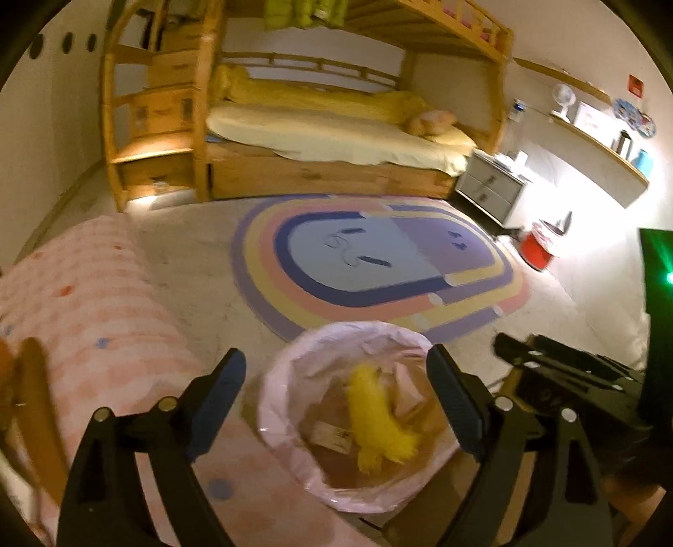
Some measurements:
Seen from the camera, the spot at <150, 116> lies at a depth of 870 mm.
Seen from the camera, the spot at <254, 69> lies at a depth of 1593 mm.
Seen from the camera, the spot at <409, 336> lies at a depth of 362 mm.
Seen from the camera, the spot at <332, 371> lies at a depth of 410 mm.
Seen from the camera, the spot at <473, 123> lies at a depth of 1564 mm.
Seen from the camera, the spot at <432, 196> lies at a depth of 1528 mm.
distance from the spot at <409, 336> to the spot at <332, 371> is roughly 140 mm
